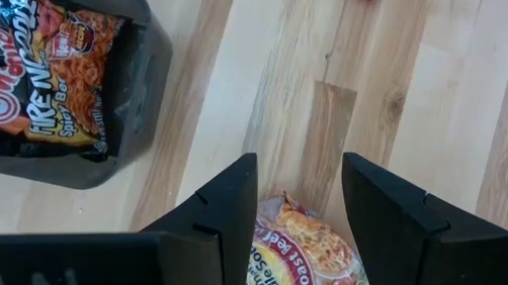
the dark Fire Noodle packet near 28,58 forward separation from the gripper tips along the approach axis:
120 millimeters
